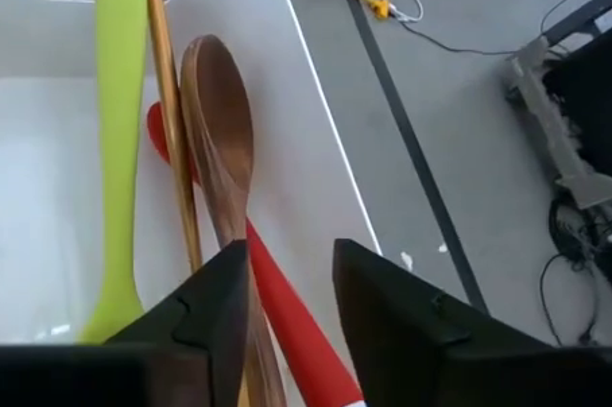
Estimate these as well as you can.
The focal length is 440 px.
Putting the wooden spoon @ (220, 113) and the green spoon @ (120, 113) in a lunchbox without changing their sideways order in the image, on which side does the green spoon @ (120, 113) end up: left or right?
left
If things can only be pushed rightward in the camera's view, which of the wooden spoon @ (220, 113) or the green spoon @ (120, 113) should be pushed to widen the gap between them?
the wooden spoon
